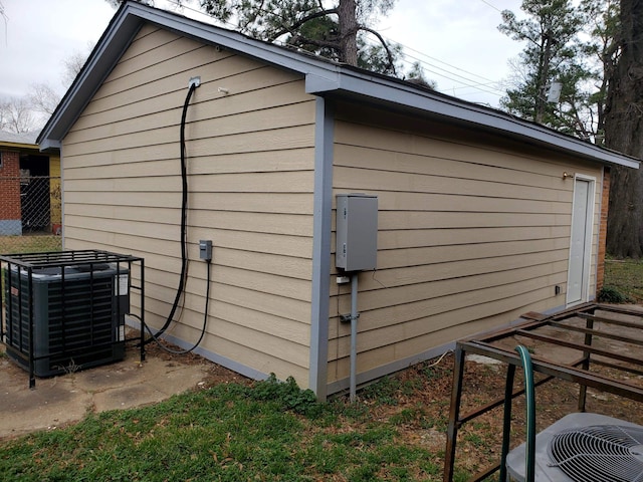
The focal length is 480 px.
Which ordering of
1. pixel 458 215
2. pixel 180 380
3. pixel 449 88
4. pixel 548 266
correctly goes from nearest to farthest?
pixel 180 380 < pixel 458 215 < pixel 548 266 < pixel 449 88

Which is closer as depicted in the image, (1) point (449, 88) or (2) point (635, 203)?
(2) point (635, 203)

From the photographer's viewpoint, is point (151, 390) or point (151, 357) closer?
point (151, 390)

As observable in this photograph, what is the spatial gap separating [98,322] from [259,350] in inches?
58.9

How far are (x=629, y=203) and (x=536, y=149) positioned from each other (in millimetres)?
8804

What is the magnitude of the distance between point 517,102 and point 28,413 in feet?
70.3

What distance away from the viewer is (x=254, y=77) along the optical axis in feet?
12.8

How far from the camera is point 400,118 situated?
400 cm

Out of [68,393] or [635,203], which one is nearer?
[68,393]

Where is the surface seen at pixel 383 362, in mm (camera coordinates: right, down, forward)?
(527, 1032, 4055)

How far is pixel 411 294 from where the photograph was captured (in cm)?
431

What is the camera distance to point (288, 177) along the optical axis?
3662mm

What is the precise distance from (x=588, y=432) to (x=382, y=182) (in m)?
2.62

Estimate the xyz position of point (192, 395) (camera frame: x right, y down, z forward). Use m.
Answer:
(-0.98, 1.17, 3.60)

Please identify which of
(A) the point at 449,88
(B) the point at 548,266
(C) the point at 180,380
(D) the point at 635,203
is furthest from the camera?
(A) the point at 449,88

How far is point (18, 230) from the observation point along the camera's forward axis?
545 inches

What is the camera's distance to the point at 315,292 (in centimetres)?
347

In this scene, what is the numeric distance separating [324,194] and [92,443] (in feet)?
7.06

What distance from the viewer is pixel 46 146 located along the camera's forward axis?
702 cm

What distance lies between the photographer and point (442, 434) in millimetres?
3158

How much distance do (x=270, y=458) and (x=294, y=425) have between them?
442mm

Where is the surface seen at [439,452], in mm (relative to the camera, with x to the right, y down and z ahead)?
(722, 1294, 2910)

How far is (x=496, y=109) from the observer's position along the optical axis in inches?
184
